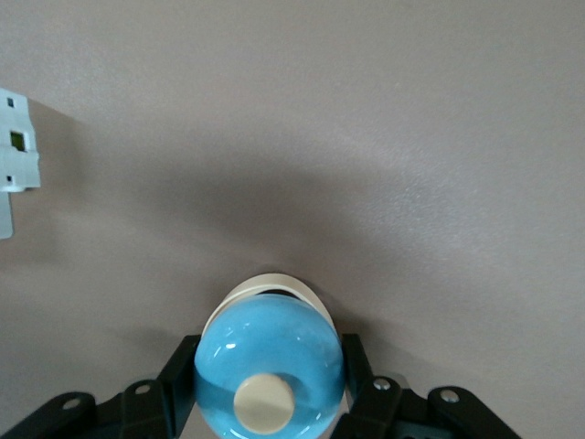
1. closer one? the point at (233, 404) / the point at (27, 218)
the point at (233, 404)
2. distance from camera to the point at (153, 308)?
approximately 6.5 in
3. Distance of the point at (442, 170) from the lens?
approximately 6.0 in
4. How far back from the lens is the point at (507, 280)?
approximately 6.0 in
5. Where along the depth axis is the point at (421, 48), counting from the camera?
approximately 5.9 in
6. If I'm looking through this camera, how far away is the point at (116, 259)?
approximately 6.5 in
